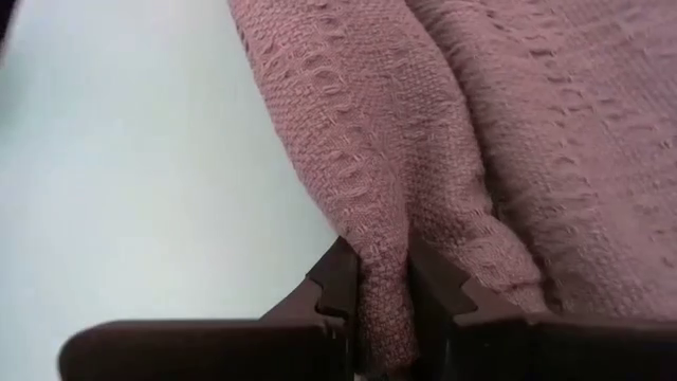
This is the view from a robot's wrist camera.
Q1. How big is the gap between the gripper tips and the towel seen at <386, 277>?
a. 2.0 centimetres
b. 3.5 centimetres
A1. a. 2.0 centimetres

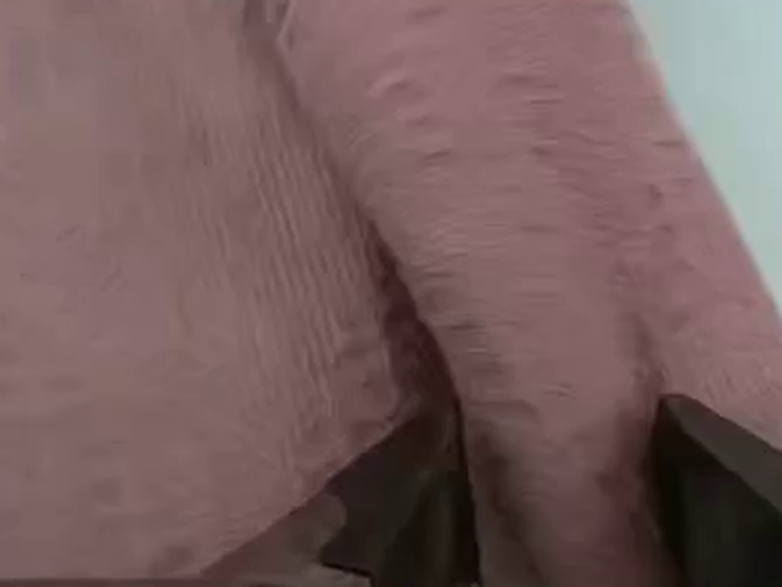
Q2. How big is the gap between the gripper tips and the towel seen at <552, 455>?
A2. 0.4 centimetres

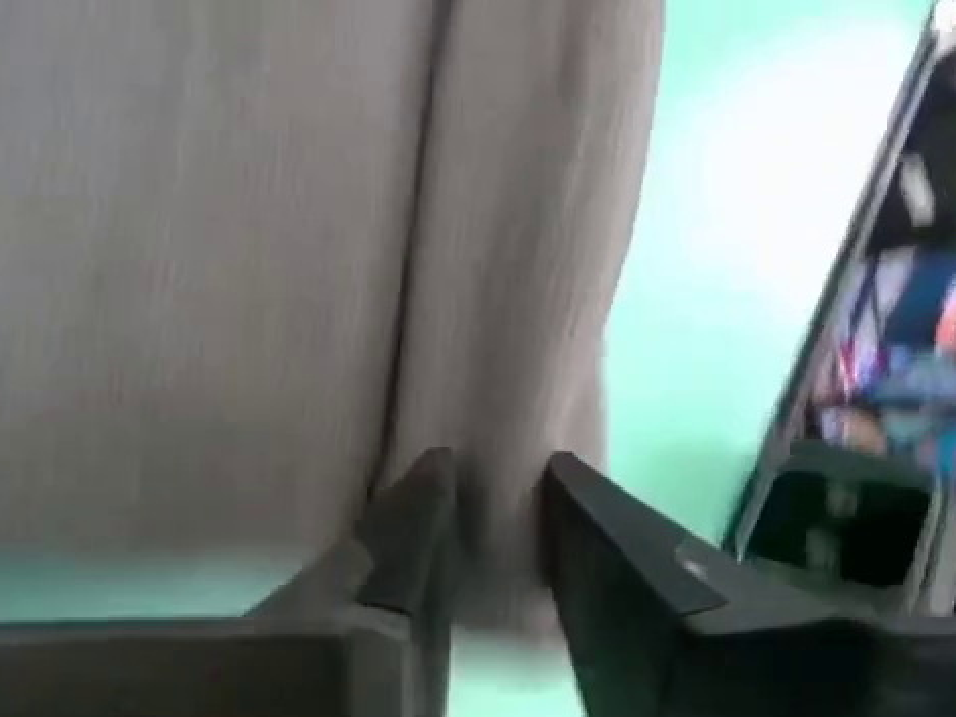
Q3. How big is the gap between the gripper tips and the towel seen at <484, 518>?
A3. 1.2 centimetres

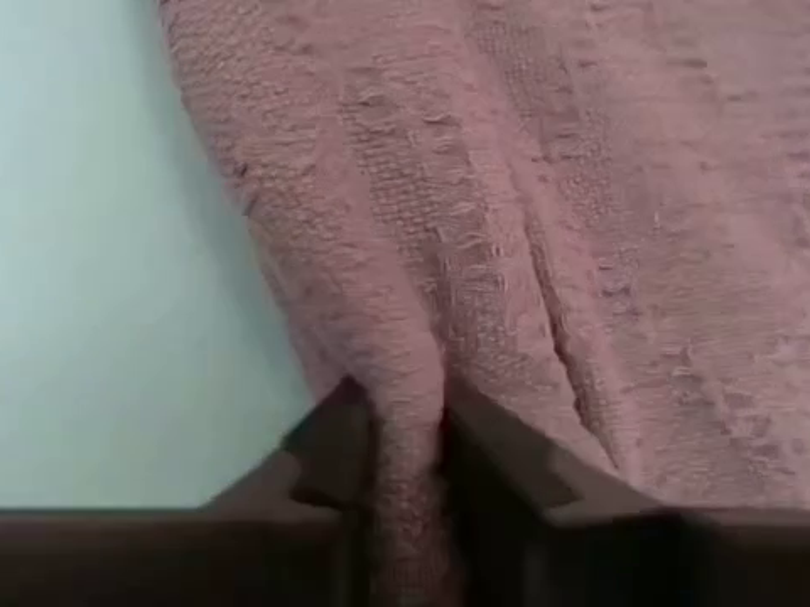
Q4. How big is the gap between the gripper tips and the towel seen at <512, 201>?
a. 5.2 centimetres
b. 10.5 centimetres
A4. a. 5.2 centimetres

